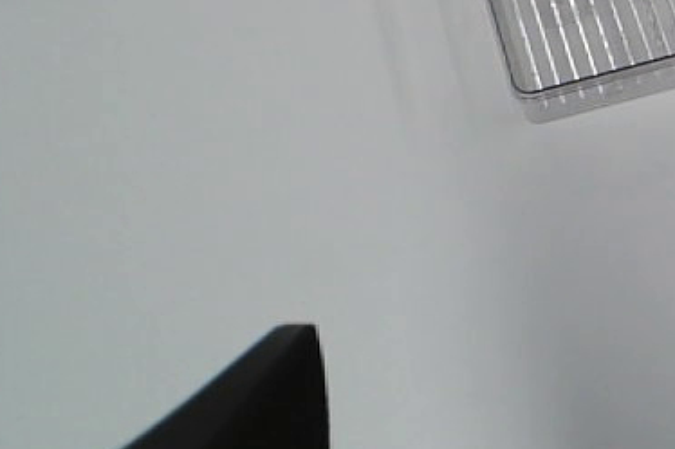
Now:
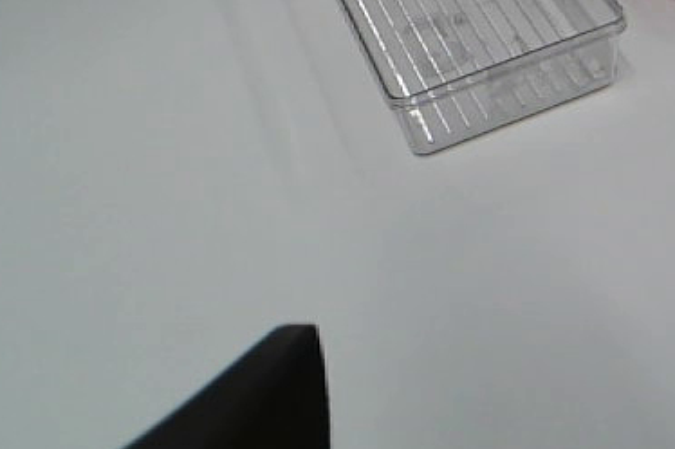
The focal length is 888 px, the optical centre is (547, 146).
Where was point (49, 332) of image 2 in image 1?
[198, 251]
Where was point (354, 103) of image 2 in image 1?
[476, 48]
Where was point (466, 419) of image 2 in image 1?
[551, 405]
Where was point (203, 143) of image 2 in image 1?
[330, 69]
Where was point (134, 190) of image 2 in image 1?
[268, 112]
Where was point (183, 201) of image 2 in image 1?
[312, 133]
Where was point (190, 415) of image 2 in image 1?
on the gripper
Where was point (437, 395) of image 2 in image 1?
[529, 378]
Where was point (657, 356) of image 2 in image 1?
out of view
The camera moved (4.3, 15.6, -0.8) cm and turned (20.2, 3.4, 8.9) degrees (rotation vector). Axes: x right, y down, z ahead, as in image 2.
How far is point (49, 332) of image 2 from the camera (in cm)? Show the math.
Match in image 1: (198, 251)
Lens distortion: small
Without the rotation = (198, 251) rotated by (-20.2, -3.4, -8.9) degrees = (136, 674)
Disparity in y = 674 - 332 = 342 px
Pixels from centre = 674 - 146 = 528 px
Depth = (focal length · move down - pixels from centre · move ahead) / disparity = (888 · 15.6 - 528 · (-0.8)) / 342 = (13852.8 - (-422.4)) / 342 = 14275.2 / 342 = 41.7 cm
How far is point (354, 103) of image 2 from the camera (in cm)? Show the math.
Match in image 1: (476, 48)
Lens distortion: small
Without the rotation = (476, 48) rotated by (-20.2, -3.4, -8.9) degrees = (430, 382)
Disparity in y = 382 - 103 = 279 px
Pixels from centre = 382 - 146 = 236 px
Depth = (focal length · move down - pixels from centre · move ahead) / disparity = (888 · 15.6 - 236 · (-0.8)) / 279 = (13852.8 - (-188.8)) / 279 = 14041.6 / 279 = 50.3 cm
